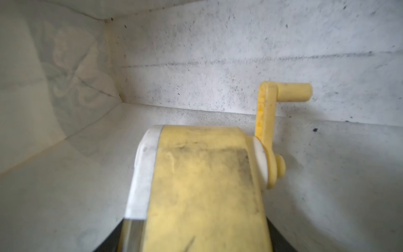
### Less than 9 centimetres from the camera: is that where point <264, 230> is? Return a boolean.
true

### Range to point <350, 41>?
Somewhere near 10.8 centimetres.

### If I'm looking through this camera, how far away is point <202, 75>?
It's roughly 15.9 centimetres from the lens.

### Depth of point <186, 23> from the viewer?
I'd say 14.6 centimetres.

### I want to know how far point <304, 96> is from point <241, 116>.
That's roughly 6.8 centimetres.

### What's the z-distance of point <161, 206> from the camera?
Depth: 6.0 centimetres.

